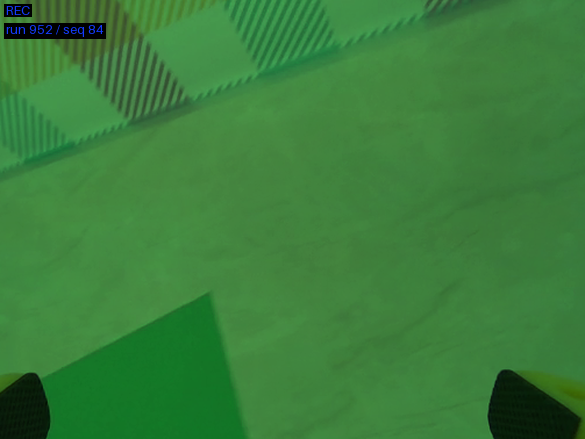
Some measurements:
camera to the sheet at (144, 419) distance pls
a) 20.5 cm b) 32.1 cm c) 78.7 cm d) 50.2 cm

b

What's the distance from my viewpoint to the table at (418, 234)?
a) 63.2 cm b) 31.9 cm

b

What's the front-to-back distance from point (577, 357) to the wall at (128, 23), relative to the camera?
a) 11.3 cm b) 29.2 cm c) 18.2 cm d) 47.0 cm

c

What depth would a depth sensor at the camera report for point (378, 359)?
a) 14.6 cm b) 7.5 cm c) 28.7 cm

c

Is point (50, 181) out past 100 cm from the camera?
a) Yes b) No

b

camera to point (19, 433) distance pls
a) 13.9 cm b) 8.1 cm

b

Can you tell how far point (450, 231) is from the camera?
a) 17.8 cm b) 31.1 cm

b

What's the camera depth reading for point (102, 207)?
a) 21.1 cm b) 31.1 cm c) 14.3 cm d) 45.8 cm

d

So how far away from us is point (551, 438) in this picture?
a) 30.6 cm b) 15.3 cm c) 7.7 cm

c

